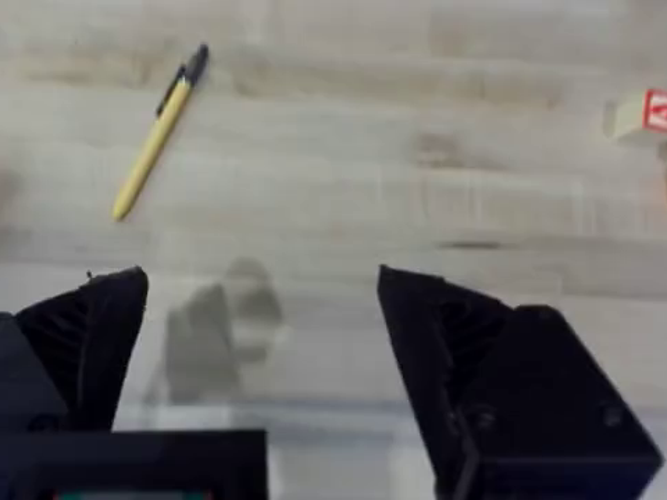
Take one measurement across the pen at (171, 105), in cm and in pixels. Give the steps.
True size ≈ 14.3 cm
Endpoints: (114, 216), (204, 45)
Size in the image = √((204 - 114)² + (216 - 45)²) = 193 px
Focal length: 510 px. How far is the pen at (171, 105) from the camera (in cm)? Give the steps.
Distance from the camera = focal length · true size / size in the image = 510 · 14.3 / 193 = 37.8 cm
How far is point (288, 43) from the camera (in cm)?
38.6
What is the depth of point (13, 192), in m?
0.355
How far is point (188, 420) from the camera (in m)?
0.341
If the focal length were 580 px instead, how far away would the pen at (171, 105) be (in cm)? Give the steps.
Distance from the camera = focal length · true size / size in the image = 580 · 14.3 / 193 = 43.0 cm
